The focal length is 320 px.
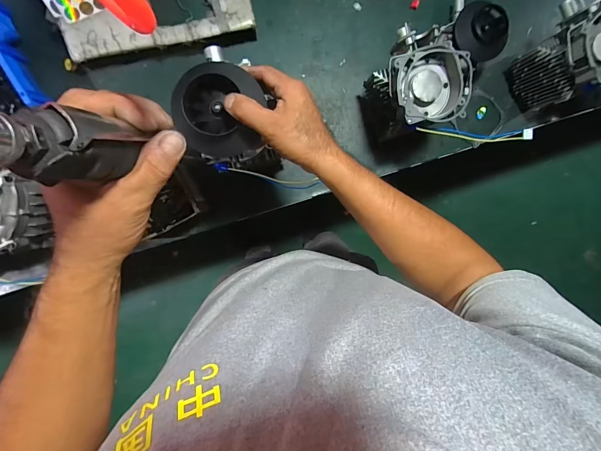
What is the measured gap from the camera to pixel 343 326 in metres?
0.234

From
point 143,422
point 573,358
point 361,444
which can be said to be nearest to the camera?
point 361,444

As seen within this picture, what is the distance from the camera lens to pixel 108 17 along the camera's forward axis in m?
0.597

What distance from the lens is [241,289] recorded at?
0.369 m

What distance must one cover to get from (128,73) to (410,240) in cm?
63.9

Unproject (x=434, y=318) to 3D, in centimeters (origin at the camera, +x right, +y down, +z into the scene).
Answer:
(10.2, 7.0, 23.7)

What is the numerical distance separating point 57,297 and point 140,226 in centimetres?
7.8

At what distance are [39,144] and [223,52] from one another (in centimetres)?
56.8

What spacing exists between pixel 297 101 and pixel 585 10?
56.8cm

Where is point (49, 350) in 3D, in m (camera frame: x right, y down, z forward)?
(-0.189, 0.095, 0.269)

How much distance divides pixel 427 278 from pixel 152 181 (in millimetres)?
300

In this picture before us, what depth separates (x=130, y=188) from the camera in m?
0.238

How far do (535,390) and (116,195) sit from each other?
290 mm

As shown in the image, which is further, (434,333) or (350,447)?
(434,333)

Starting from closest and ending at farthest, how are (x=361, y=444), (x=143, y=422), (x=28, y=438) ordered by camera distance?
(x=361, y=444)
(x=143, y=422)
(x=28, y=438)

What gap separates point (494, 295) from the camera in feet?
0.929

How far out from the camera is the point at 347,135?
70.8cm

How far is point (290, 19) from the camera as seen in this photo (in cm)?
67.0

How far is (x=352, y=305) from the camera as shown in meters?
0.259

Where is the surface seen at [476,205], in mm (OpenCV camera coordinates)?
(976, -107, 1696)

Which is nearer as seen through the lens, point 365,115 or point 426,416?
point 426,416

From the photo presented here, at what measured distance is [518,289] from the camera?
285 mm

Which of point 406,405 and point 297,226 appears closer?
point 406,405
